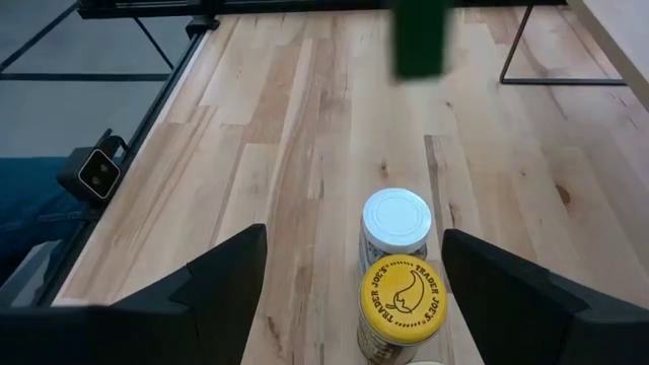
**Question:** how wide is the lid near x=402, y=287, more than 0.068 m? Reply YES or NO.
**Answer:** NO

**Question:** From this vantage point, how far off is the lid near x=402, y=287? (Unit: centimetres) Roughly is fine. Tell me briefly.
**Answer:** In this image, the depth of the lid near x=402, y=287 is roughly 18 cm.

